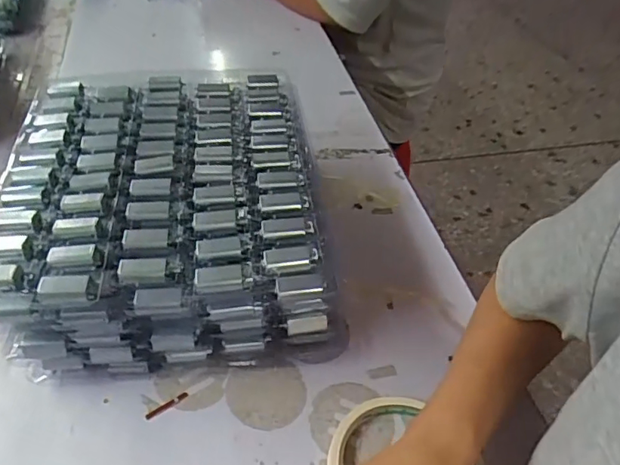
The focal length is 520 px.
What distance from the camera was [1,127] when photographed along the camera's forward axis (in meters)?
0.568

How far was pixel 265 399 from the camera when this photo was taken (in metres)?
0.349

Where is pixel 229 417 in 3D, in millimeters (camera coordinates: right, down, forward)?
(-53, 122, 339)

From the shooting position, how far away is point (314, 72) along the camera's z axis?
70.1 centimetres

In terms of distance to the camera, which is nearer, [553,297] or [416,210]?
[553,297]

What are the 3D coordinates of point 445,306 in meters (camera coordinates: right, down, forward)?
(0.105, 0.058, 0.411)

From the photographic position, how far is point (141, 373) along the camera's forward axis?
35.1cm

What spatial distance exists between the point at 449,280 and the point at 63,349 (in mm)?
292

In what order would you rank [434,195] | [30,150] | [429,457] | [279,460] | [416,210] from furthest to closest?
[434,195] → [416,210] → [30,150] → [279,460] → [429,457]

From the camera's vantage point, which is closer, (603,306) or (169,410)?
(603,306)

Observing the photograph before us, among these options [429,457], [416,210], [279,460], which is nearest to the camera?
[429,457]

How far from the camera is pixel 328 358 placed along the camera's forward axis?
370 millimetres

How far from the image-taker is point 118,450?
1.046 feet

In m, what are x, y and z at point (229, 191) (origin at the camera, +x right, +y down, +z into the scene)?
(-0.054, -0.028, 0.343)

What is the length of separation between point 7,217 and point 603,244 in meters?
0.345

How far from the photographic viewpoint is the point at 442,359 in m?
0.379

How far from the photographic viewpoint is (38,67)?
646 mm

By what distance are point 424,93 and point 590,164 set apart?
1.081m

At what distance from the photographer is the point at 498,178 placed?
1657mm

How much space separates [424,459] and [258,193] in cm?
19.0

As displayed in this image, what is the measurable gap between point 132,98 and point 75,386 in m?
0.236

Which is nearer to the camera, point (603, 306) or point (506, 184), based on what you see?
point (603, 306)

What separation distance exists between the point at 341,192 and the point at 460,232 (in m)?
1.081
